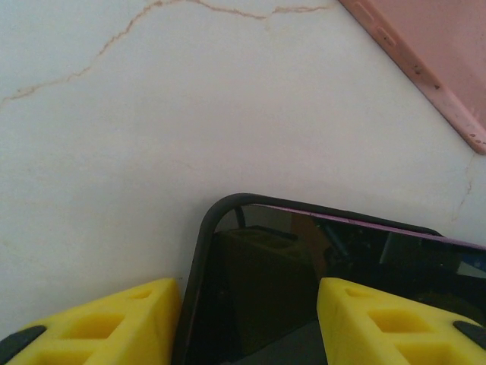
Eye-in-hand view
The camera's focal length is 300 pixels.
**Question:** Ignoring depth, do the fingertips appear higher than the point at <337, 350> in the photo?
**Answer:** Yes.

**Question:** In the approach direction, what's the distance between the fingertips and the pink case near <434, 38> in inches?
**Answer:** I'd say 3.4 inches.

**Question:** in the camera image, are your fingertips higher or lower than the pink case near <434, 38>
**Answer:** The fingertips are lower in the camera image.

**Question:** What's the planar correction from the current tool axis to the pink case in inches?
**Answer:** The move is 3.5 inches to the right and 2.9 inches up.

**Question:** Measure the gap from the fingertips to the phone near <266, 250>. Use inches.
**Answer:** Estimated at 0.6 inches.

